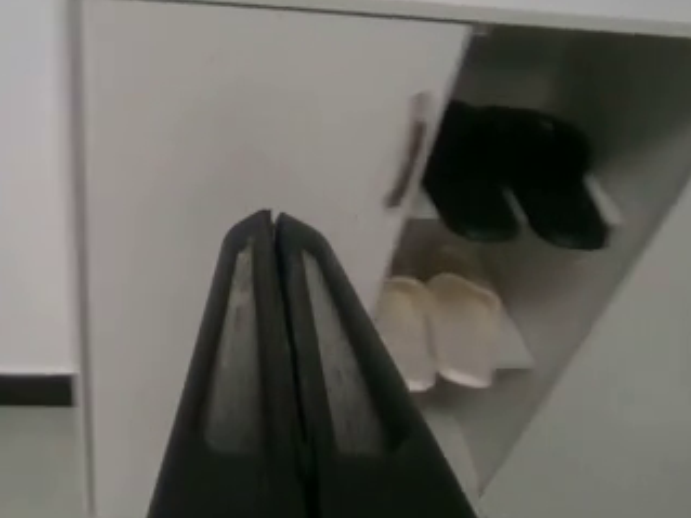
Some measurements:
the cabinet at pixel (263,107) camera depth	42.8 centimeters
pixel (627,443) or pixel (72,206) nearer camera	Pixel (72,206)
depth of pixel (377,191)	49.5 centimeters
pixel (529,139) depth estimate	69.3 centimeters
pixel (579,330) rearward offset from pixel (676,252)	9.4 centimeters
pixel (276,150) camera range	45.1 centimeters
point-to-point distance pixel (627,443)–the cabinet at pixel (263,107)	48.6 centimeters
